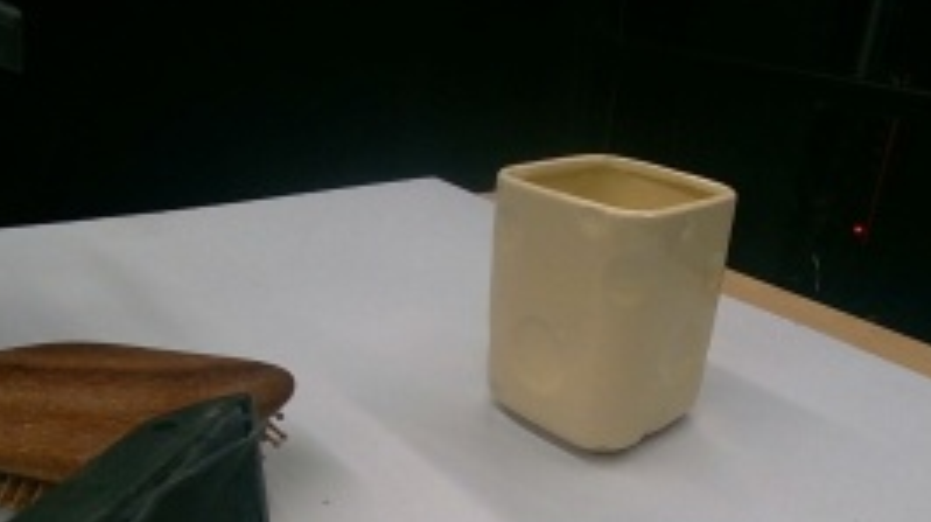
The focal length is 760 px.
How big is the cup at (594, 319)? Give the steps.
Physical size ~ 13.4 cm
Edge pixels: (574, 447), (621, 160)
Size in the image = sqrt((621 - 574)**2 + (447 - 160)**2) = 291 px
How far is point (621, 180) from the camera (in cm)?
35.1
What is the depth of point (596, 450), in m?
0.32
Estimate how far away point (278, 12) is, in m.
0.96
